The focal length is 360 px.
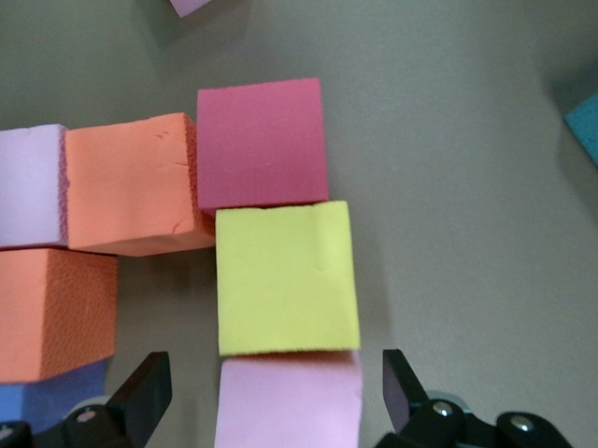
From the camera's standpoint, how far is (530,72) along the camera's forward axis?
21.9cm

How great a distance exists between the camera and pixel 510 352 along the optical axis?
196 mm

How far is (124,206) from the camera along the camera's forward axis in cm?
16.8

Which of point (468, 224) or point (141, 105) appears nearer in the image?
point (468, 224)

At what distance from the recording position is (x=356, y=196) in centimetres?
21.7

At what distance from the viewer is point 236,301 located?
15.5 cm

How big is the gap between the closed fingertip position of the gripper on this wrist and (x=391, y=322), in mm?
74

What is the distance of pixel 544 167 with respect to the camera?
209 mm

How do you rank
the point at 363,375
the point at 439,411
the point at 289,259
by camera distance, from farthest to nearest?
the point at 363,375 > the point at 289,259 > the point at 439,411

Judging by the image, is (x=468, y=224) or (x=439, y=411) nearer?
(x=439, y=411)

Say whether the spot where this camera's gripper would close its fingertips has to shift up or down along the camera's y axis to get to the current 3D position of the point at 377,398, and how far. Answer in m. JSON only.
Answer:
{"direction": "down", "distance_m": 0.036}

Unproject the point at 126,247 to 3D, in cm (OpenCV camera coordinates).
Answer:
(-9.1, 1.2, 18.7)

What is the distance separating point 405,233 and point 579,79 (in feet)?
0.463

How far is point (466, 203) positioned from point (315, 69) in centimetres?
12.6

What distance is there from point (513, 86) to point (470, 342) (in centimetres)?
15.5

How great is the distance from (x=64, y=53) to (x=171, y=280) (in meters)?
0.179

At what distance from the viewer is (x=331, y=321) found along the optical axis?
15.0 cm

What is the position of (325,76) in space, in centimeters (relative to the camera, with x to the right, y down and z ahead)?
(1.6, -9.6, 23.1)

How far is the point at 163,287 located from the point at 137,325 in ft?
0.089

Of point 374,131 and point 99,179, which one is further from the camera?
point 374,131

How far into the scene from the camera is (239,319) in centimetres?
15.4

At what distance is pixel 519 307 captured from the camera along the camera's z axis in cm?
19.9

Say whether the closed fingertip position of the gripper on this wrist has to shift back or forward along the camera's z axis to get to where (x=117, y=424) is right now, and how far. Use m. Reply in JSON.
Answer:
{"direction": "back", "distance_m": 0.057}

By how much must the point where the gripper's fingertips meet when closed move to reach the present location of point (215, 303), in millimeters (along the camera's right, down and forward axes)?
(-40, -13, 52)

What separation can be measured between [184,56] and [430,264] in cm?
20.8

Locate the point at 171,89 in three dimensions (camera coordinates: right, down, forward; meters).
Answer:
(-0.086, -0.091, 0.239)

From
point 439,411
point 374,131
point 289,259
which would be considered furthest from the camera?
point 374,131
